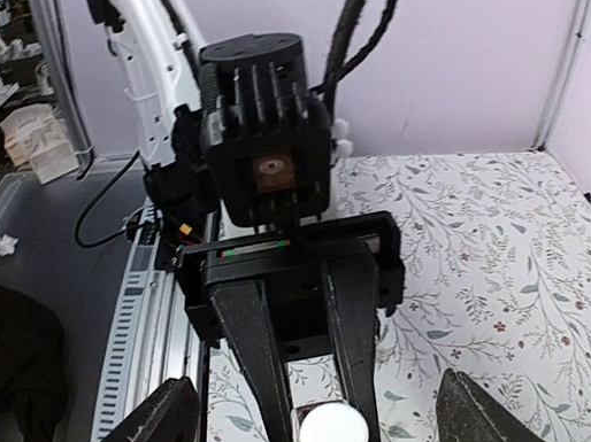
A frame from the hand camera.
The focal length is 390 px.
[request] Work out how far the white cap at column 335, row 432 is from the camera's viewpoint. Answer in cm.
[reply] 7.6 cm
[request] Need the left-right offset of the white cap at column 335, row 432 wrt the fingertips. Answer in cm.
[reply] 0.4 cm right
